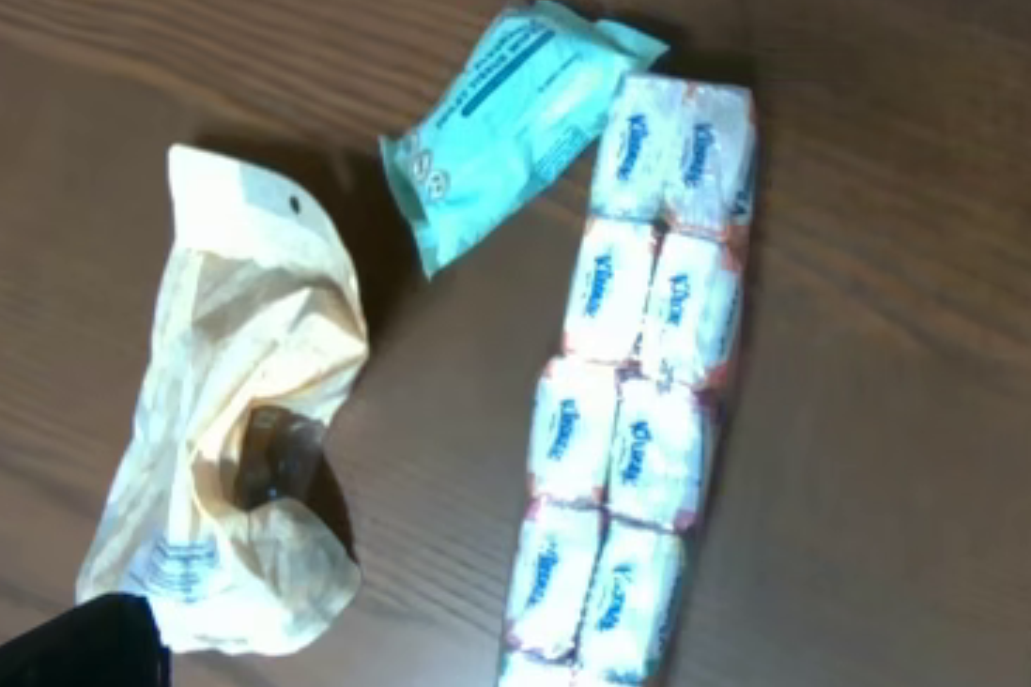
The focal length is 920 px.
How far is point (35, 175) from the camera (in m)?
0.437
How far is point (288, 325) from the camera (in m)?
0.362
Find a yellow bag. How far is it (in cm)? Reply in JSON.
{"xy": [226, 454], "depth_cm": 37.1}
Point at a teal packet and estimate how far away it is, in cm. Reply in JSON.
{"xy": [502, 111], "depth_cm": 36.8}
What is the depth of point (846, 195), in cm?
39.6
